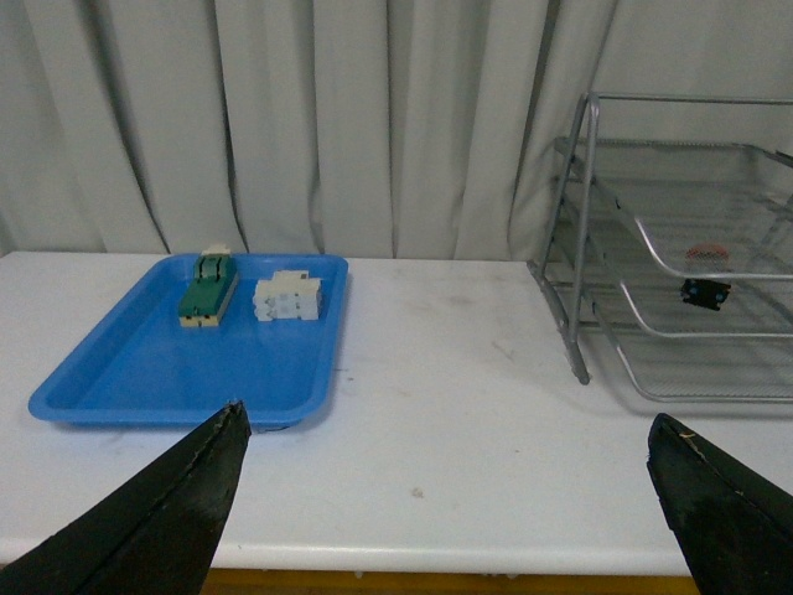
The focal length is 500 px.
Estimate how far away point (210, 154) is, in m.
0.663
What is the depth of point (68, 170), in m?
0.690
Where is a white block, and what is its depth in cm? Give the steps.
Location: (288, 298)
Opposite edges: (254, 296), (320, 296)
Span in pixels = 320 - 254 = 66 px
True span ≈ 7.8 cm
Depth = focal length * true span / span in pixels = 500 * 7.8 / 66 = 59.1 cm
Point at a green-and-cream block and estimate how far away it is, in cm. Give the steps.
Location: (208, 289)
Opposite edges: (191, 282), (230, 298)
Span in pixels = sqrt((230 - 191)^2 + (298 - 282)^2) = 42 px
True span ≈ 5.3 cm
Depth = focal length * true span / span in pixels = 500 * 5.3 / 42 = 63.1 cm
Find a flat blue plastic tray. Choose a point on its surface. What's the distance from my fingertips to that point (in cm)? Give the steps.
Where the fingertips would meet: pixel (439, 409), depth ≈ 10.2 cm
Flat blue plastic tray: pixel (136, 373), depth ≈ 52.6 cm
Forward = object depth - fingertip depth = 52.6 - 10.2 = 42.4 cm
Right of the fingertips ≈ -28.6 cm
Down from the fingertips ≈ 5.2 cm
Straight-line distance = sqrt(forward^2 + right^2 + down^2) = sqrt(42.4^2 + (-28.6)^2 + 5.2^2) = 51.4 cm
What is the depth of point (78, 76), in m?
0.605
